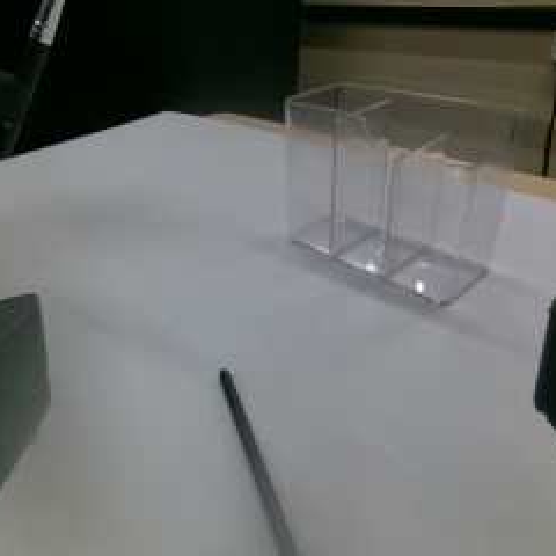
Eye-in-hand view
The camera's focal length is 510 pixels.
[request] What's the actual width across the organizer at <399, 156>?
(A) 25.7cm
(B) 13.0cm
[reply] B
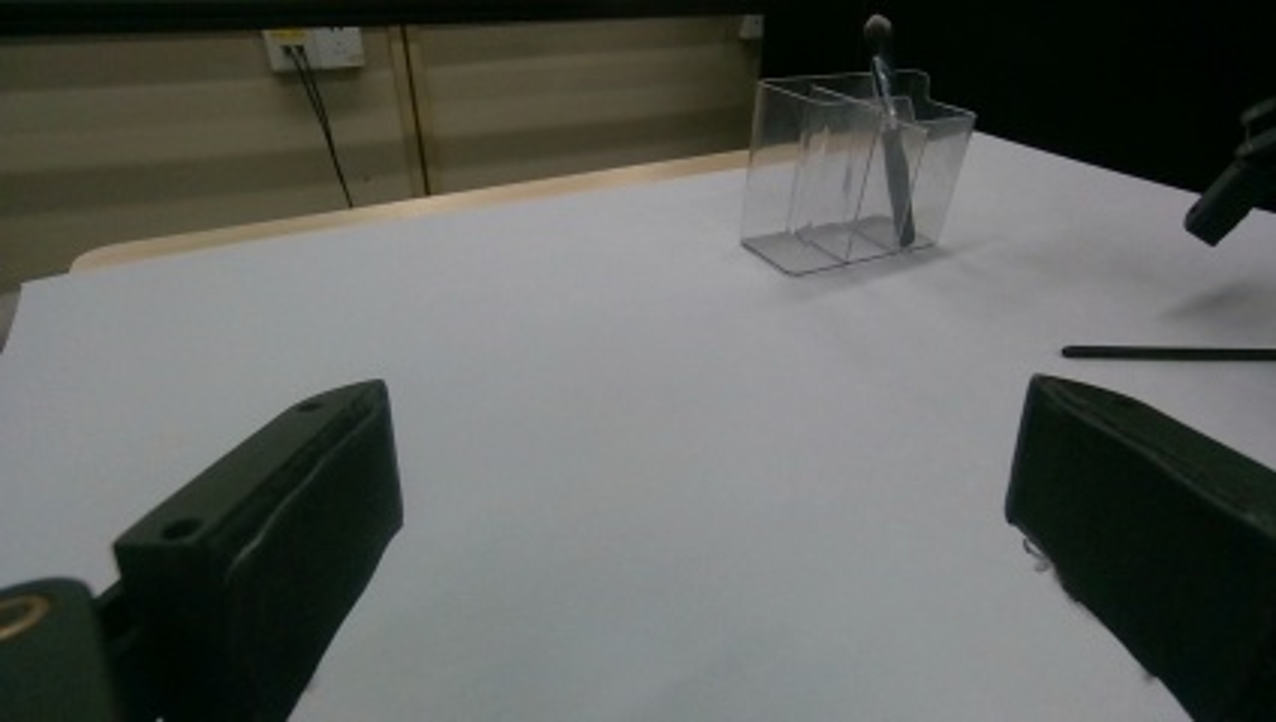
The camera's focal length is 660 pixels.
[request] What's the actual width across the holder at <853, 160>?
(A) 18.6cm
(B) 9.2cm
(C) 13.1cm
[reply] C
